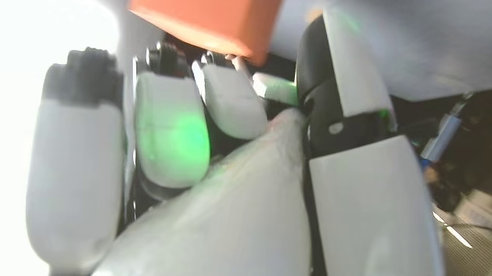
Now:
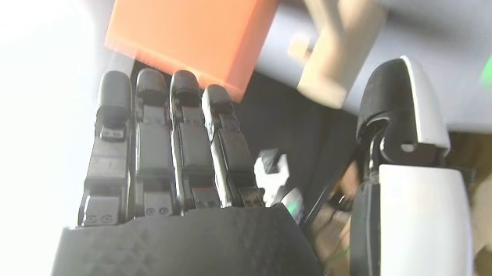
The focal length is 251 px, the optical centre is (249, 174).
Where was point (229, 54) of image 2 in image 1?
[243, 15]
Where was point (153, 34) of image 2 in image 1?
[171, 3]
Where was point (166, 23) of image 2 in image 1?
out of view
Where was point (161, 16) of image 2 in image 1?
out of view
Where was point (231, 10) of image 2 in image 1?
out of view
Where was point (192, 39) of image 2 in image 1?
[207, 4]
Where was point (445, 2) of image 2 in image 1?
out of view
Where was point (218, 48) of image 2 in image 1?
[232, 11]
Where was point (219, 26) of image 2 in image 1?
out of view
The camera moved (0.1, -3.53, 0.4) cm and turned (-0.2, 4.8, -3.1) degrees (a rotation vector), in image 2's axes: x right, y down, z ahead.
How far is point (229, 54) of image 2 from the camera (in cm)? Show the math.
Match in image 1: (243, 15)
Lens distortion: small
Corrected for the turn = (243, 15) rotated by (0.2, -4.8, 3.1) degrees = (231, 12)
Shift in y = 12 − 54 = -42 px
Pixels from centre = 12 − 174 = -162 px
Depth = (focal length × move down − pixels from centre × move ahead) ÷ shift = (251 × (-3.53) − (-162) × 0.4) ÷ (-42) = (-886.03 − (-64.8)) ÷ (-42) = -821.23 ÷ (-42) = 19.6 cm
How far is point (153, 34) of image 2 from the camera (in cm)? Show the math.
Match in image 1: (171, 3)
Lens distortion: too large to triangulate
Depth ≈ 18.4 cm
